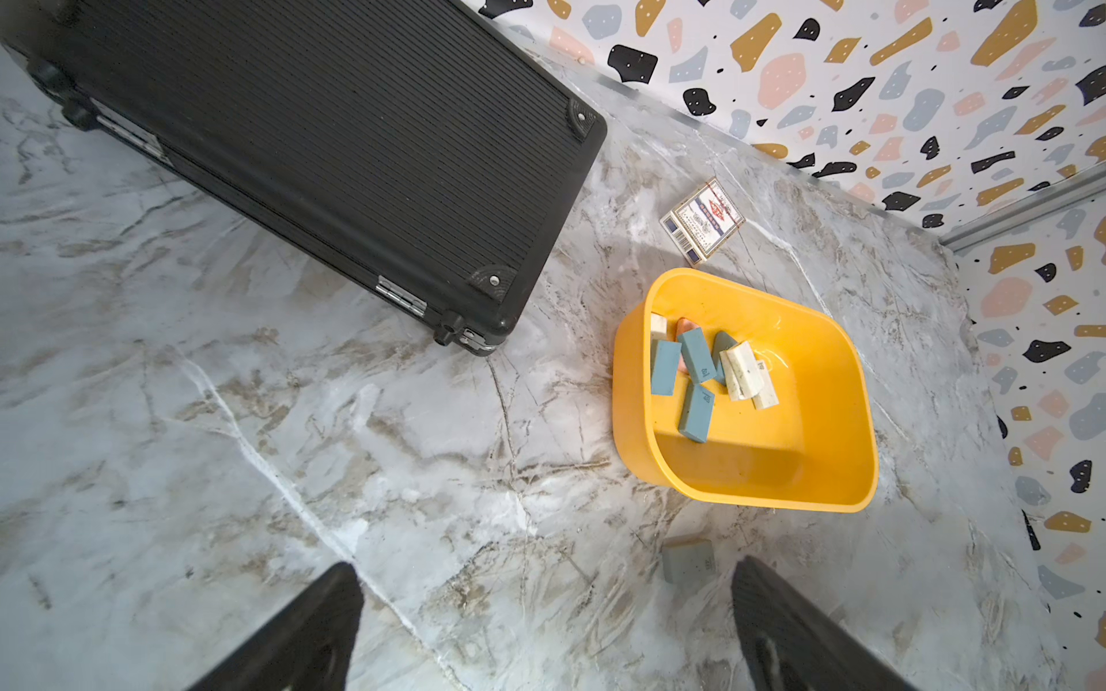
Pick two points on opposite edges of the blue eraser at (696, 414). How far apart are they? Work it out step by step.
Actual size ~ 4.5 cm
Edges: (691, 439), (702, 387)
Size in pixels = sqrt((702 - 691)**2 + (439 - 387)**2) = 53 px
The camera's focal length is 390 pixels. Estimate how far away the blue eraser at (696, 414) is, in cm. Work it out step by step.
Distance from the camera = focal length * actual size / size in pixels = 390 * 4.5 / 53 = 33.1 cm
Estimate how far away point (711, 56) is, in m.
0.43
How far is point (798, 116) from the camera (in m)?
0.49
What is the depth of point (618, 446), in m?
0.31
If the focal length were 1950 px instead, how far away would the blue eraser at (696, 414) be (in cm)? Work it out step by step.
Distance from the camera = focal length * actual size / size in pixels = 1950 * 4.5 / 53 = 165.6 cm
